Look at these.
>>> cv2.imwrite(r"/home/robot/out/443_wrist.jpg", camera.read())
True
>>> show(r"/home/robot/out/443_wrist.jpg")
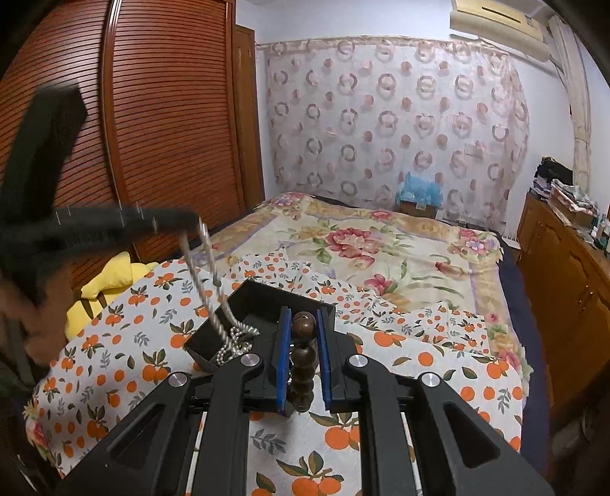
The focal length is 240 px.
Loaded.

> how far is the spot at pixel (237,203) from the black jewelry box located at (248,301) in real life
That's roughly 112.9 cm.
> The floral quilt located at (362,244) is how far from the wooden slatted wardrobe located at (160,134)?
Best guess: 102.5 cm.
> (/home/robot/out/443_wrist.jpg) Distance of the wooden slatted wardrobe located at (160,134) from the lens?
The wooden slatted wardrobe located at (160,134) sits about 75.0 cm away.
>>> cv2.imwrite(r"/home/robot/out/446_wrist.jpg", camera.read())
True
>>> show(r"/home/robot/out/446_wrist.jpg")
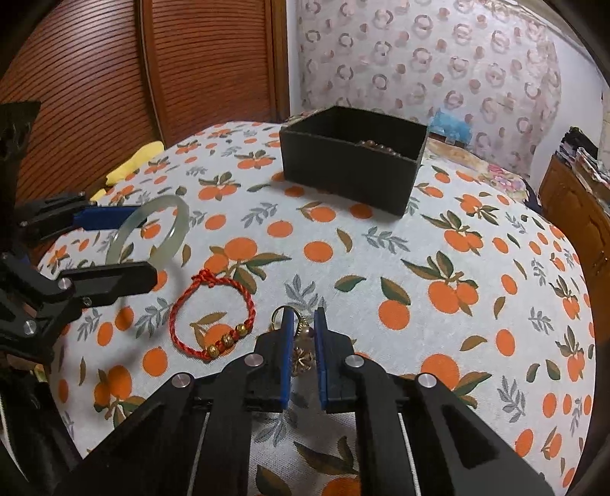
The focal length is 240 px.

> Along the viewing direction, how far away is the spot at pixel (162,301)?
About 14.8 cm.
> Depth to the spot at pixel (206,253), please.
17.7 cm, roughly.
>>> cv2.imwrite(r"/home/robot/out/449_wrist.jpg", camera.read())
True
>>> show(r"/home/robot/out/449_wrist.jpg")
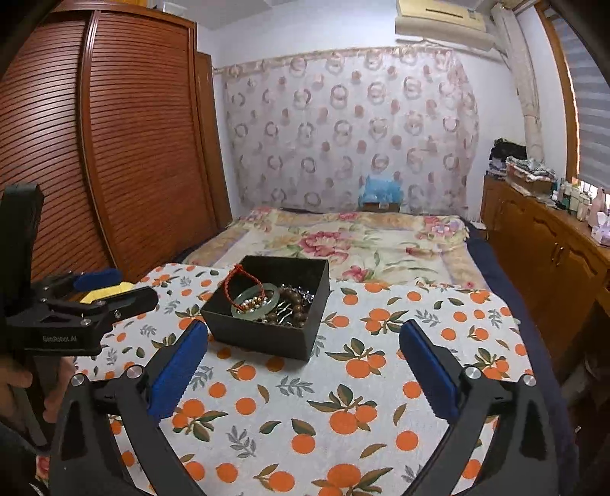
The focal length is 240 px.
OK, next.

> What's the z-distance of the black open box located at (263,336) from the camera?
Its depth is about 23.8 cm.
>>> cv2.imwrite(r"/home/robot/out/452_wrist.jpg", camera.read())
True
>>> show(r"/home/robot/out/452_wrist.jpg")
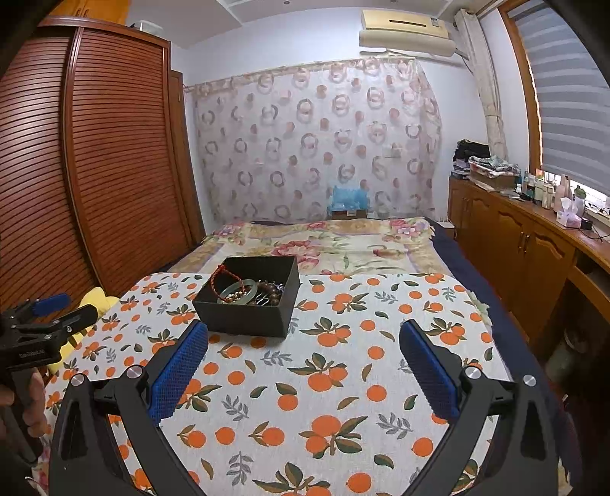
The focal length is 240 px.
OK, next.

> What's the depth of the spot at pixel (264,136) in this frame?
193.2 cm from the camera.
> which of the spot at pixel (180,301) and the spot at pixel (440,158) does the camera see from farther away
The spot at pixel (440,158), I'd say.
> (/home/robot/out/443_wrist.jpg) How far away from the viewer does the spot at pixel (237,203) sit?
The spot at pixel (237,203) sits about 133.0 cm away.
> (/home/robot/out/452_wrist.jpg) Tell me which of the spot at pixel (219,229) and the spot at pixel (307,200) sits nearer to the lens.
That's the spot at pixel (219,229).
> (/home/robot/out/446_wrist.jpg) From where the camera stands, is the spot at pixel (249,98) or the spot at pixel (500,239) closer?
The spot at pixel (500,239) sits closer.
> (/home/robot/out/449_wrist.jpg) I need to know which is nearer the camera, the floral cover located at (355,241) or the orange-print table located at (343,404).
That's the orange-print table.
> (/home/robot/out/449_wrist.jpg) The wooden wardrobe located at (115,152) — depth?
It's about 64.6 cm away.
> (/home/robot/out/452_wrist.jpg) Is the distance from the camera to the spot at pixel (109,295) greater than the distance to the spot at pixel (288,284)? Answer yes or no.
Yes
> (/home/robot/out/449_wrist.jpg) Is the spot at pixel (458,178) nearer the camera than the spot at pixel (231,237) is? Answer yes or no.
No
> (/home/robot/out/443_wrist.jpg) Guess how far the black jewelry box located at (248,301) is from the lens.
Somewhere near 31.7 cm.
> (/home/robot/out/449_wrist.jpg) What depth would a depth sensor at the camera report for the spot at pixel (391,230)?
Maybe 119.7 cm.
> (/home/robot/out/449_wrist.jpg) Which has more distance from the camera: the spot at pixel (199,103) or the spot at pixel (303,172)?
That's the spot at pixel (303,172).
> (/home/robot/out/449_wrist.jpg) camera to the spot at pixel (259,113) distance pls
About 185.7 cm.
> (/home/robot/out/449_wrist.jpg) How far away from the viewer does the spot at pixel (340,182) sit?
The depth is 201.5 cm.
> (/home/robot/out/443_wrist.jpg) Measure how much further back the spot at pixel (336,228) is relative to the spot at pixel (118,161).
by 57.7 cm
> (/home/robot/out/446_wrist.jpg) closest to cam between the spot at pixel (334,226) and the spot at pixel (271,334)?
the spot at pixel (271,334)
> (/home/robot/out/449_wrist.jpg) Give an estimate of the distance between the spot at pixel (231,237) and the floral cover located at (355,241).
They're about 63.1 cm apart.
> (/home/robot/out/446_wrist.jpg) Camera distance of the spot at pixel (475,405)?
Around 9.1 cm.
